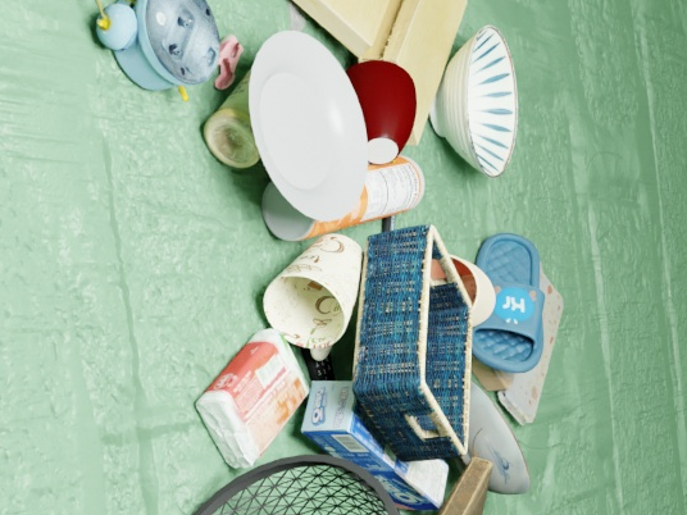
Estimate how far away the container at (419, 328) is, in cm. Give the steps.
Edges: (418, 225), (410, 460)
Physical size across the view ≈ 22.7 cm
Size in pixels = sqrt((418 - 410)^2 + (460 - 225)^2) = 235 px
Focal length ≈ 1180 px
Depth = focal length * physical size / size in pixels = 1180 * 22.7 / 235 = 114.0 cm
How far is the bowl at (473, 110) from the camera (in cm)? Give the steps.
Edges: (500, 33), (464, 160)
Physical size across the view ≈ 15.8 cm
Size in pixels = sqrt((500 - 464)^2 + (160 - 33)^2) = 132 px
Depth = focal length * physical size / size in pixels = 1180 * 15.8 / 132 = 141.2 cm
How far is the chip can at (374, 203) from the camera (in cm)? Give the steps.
Edges: (262, 216), (425, 182)
Physical size across the view ≈ 16.8 cm
Size in pixels = sqrt((425 - 262)^2 + (216 - 182)^2) = 167 px
Depth = focal length * physical size / size in pixels = 1180 * 16.8 / 167 = 118.7 cm
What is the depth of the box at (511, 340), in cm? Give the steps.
Edges: (522, 236), (514, 420)
Physical size across the view ≈ 24.0 cm
Size in pixels = sqrt((522 - 514)^2 + (420 - 236)^2) = 184 px
Depth = focal length * physical size / size in pixels = 1180 * 24.0 / 184 = 153.9 cm
